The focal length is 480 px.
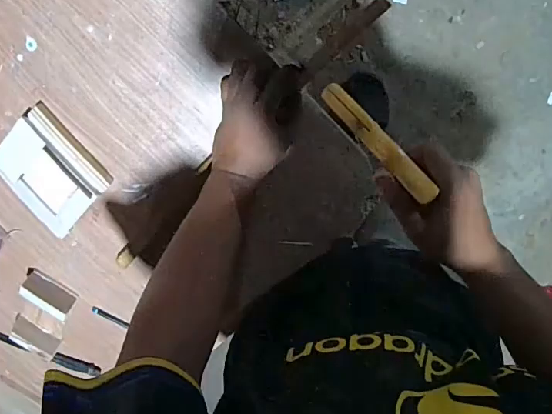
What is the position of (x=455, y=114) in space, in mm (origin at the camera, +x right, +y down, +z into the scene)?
(539, -276, 1341)

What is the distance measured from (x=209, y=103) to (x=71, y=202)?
21.6 cm

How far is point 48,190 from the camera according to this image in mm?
553

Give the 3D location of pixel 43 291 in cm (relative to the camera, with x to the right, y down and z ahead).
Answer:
(-34.1, 12.7, 62.5)

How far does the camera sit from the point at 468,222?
0.373 meters

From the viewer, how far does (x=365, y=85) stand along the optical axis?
129.6 centimetres

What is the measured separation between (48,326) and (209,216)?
400 millimetres

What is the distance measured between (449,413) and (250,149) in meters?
0.342

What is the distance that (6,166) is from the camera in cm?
54.4

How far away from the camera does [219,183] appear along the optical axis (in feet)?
1.680

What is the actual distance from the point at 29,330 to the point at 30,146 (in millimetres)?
310

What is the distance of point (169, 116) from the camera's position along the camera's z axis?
566 mm

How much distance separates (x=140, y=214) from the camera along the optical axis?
0.621 meters

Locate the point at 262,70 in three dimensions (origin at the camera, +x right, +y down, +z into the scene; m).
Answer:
(-0.016, -0.146, 0.496)

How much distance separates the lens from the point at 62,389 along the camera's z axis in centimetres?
31.7

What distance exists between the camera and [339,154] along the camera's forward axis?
590 millimetres
